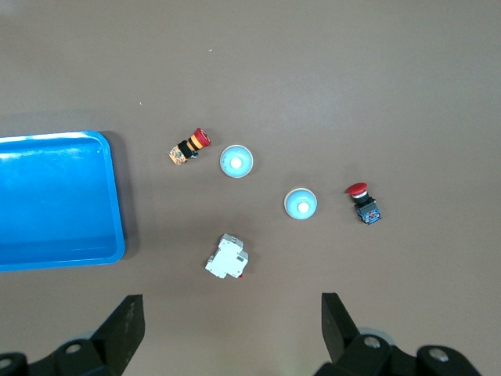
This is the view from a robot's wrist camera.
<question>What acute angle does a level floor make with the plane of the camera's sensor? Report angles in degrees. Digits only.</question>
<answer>10</answer>
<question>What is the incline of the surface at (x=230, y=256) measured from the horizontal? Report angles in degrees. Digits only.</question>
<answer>2</answer>
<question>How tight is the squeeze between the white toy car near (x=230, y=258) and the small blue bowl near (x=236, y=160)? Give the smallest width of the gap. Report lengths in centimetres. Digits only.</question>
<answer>11.5</answer>
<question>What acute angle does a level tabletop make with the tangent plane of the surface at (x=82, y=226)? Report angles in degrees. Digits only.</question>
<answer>1</answer>
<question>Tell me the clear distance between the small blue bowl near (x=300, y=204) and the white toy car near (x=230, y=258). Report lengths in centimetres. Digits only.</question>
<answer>10.7</answer>
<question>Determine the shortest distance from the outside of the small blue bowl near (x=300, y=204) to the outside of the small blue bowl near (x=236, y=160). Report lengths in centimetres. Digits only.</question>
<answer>8.8</answer>
